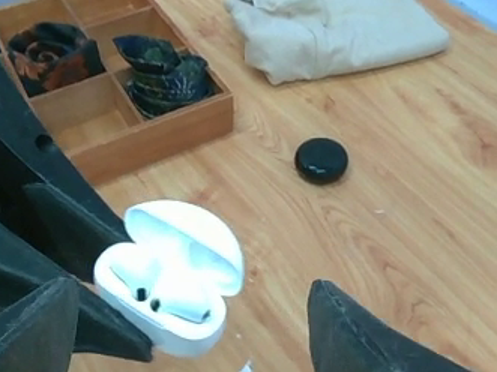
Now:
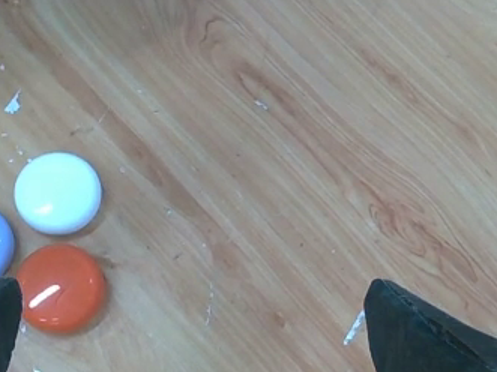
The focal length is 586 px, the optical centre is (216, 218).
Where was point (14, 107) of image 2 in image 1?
[247, 371]
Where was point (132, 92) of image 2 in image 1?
hidden
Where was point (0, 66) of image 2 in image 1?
[237, 335]
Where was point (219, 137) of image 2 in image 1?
out of view
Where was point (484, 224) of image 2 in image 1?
out of view
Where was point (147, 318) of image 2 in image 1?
out of view
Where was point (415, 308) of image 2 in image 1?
on the gripper
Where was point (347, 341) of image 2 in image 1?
out of view
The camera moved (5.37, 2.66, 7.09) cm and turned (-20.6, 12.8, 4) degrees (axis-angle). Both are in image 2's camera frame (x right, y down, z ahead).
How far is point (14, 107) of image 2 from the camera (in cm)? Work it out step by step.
Same point in image 1: (247, 371)
Lens distortion: small
Without the rotation = (247, 371) rotated by (20.6, -12.8, -4) degrees = (118, 159)
Parallax in x = 118 - 14 = 104 px
Pixels from centre = 118 - 216 = -98 px
Depth = (focal length * move right - pixels from centre * move ahead) / parallax = (586 * 5.37 - (-98) * 7.09) / 104 = (3146.82 - (-694.82)) / 104 = 3841.64 / 104 = 36.9 cm
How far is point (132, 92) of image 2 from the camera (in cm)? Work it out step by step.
Same point in image 1: hidden, so can't triangulate
Depth by eye ~ 38.1 cm
